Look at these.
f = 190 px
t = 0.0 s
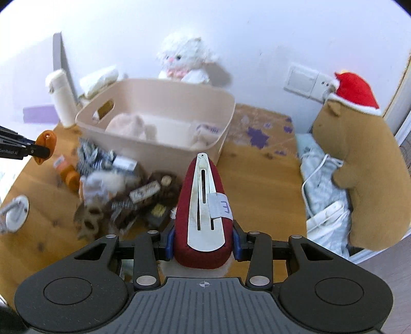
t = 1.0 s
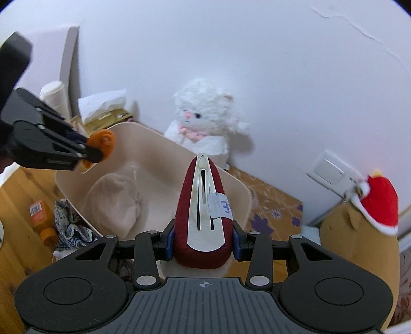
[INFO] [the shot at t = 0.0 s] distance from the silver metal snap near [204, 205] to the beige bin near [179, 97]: 14.2 inches
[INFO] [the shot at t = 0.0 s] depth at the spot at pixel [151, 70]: 20.2 inches
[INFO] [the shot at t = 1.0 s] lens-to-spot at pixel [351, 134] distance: 12.8 inches
